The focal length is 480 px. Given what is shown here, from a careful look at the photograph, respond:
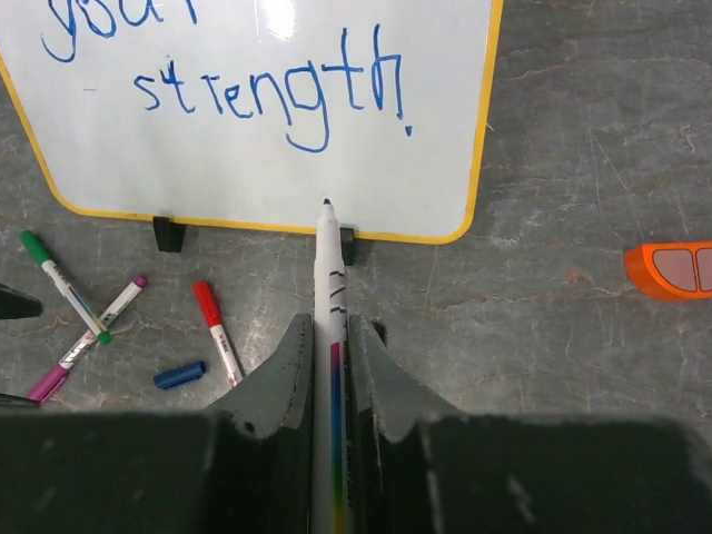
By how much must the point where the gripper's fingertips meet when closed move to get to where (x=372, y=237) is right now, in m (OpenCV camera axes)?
(0.019, -0.040, 0.219)

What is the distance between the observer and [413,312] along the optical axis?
0.377 m

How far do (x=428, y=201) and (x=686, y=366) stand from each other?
0.716ft

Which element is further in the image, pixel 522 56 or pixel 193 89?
pixel 522 56

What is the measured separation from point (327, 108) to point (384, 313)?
160 mm

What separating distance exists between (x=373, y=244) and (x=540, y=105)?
0.584 ft

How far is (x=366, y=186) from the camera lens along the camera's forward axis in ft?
1.126

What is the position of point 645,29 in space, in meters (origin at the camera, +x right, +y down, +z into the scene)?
(0.237, -0.195, 0.399)

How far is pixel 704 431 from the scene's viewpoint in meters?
0.337

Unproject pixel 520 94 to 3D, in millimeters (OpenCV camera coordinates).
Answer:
(136, -143, 401)

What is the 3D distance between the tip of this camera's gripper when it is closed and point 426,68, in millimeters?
201

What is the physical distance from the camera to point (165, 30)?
0.303 meters

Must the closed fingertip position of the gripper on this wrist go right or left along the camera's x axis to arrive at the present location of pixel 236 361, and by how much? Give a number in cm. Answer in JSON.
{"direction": "left", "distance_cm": 9.0}

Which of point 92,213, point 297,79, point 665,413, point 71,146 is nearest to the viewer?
point 297,79

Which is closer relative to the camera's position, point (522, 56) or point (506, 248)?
point (506, 248)

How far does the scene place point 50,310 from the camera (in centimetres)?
41.4

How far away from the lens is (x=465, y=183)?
0.328 metres

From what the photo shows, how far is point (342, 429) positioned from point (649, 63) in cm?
42.4

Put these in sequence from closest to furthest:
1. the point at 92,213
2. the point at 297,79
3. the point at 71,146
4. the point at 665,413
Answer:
1. the point at 297,79
2. the point at 665,413
3. the point at 71,146
4. the point at 92,213

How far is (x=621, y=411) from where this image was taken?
346 mm

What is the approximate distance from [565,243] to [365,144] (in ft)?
0.572

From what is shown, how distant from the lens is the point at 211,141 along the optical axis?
1.133 feet

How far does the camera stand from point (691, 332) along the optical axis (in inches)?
13.81

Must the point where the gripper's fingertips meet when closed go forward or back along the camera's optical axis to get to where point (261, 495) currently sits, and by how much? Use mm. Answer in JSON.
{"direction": "back", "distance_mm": 96}

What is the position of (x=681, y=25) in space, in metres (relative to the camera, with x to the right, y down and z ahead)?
(0.264, -0.196, 0.396)

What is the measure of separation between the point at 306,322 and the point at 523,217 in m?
0.293

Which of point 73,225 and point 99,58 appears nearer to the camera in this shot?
point 99,58
